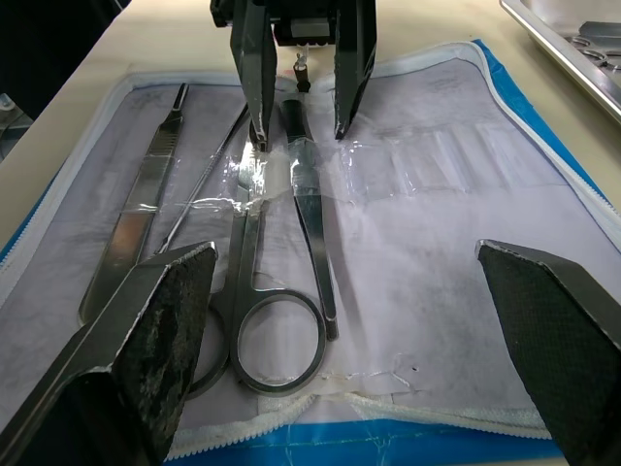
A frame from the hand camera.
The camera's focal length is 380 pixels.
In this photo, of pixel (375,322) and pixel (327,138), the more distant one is pixel (327,138).
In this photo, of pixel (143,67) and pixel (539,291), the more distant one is pixel (143,67).
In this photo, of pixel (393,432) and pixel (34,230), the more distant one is pixel (34,230).
